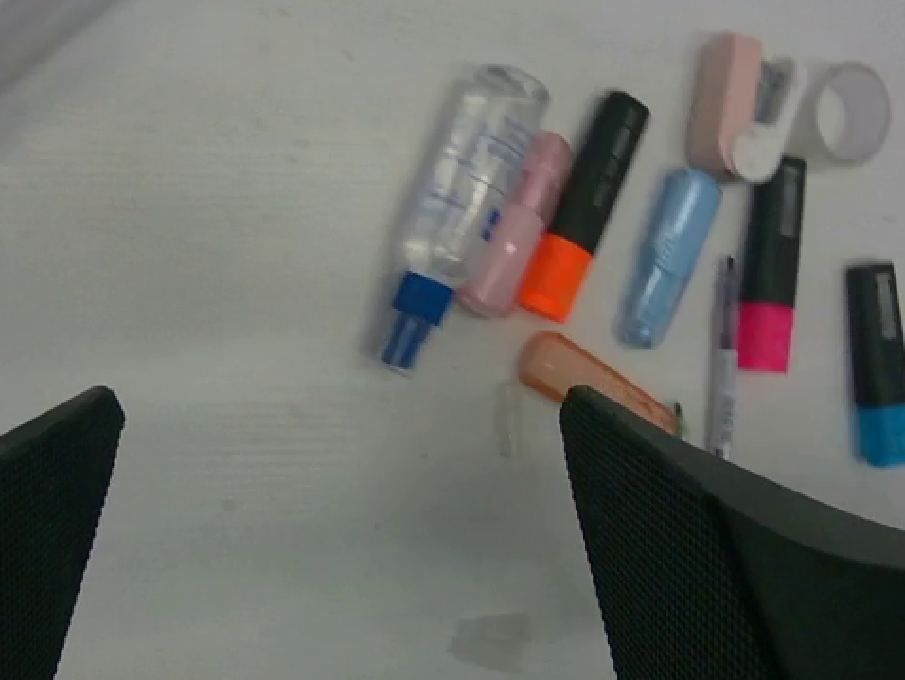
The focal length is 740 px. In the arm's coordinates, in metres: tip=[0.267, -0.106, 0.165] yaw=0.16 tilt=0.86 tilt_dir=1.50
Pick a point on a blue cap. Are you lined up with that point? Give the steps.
Blue cap: at (421, 300)
Where the gripper would land, going straight down: (248, 371)
Gap right in the picture: about 0.065 m
Gap up in the picture: about 0.029 m
Picture right, in the arm's axes = (cos(yaw), sin(yaw)) = (cos(0.16), sin(0.16)) = (0.987, 0.159)
Picture up, in the arm's axes = (-sin(yaw), cos(yaw)) = (-0.159, 0.987)
Move = gap right * picture right + gap up * picture up = 0.065 * (0.987, 0.159) + 0.029 * (-0.159, 0.987) = (0.060, 0.039) m
Goal = tip + move = (0.267, -0.106) + (0.060, 0.039) = (0.327, -0.067) m
Length of the move = sqrt(0.060^2 + 0.039^2) = 0.072 m
Lined up (within 0.02 m)? 0.072 >= 0.02, so no
